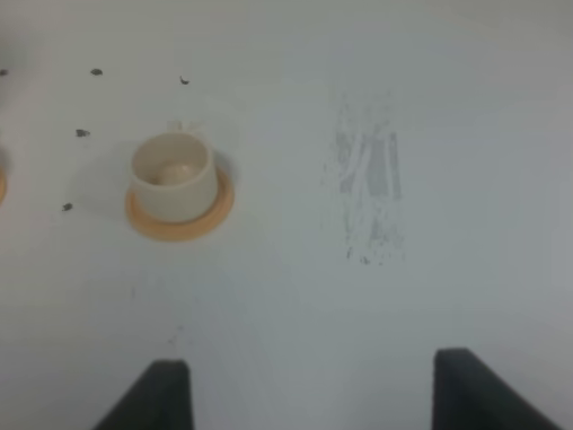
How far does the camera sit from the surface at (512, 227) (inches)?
~18 in
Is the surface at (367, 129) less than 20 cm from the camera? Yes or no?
no
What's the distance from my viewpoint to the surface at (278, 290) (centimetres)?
~42 cm
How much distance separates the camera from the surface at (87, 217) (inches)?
~18 in
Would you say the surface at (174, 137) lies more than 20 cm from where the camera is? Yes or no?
yes
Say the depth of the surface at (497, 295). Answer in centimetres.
~42 cm
